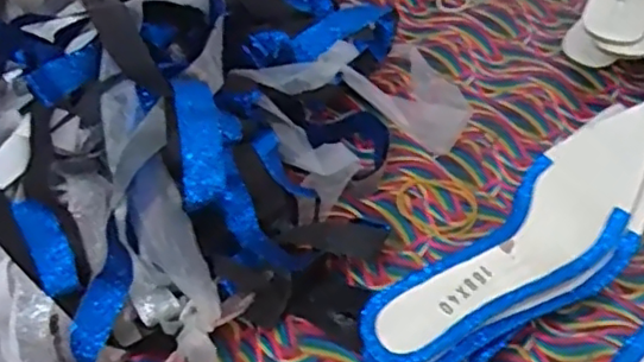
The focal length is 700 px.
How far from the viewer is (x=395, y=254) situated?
514 millimetres

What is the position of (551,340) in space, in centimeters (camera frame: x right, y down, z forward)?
(15.5, 10.7, 46.1)

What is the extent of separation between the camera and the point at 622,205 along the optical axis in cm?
46.8

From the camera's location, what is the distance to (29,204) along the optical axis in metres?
0.456

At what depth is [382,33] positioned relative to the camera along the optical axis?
61.7cm

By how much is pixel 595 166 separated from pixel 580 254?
6.4cm

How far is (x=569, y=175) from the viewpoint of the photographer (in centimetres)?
48.6

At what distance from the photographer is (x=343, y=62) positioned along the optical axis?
1.810 ft

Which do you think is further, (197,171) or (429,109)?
(429,109)

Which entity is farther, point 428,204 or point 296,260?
point 428,204

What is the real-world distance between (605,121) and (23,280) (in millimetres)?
411

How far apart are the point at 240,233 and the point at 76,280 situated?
10.7 cm

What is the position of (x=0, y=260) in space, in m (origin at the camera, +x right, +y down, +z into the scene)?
(-0.206, 0.051, 0.470)

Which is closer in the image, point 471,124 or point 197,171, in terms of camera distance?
point 197,171

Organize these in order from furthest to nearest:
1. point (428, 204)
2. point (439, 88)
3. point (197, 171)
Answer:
point (439, 88) > point (428, 204) > point (197, 171)

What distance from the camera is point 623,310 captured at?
1.558 feet

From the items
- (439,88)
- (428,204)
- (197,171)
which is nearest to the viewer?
(197,171)

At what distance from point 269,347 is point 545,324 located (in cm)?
18.8

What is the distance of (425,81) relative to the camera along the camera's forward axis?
2.032 ft

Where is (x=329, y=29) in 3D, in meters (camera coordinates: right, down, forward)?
(0.007, -0.125, 0.575)

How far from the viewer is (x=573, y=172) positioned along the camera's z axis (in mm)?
485

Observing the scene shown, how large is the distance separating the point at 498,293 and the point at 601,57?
0.992 feet

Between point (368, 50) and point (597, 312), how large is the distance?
0.970 feet
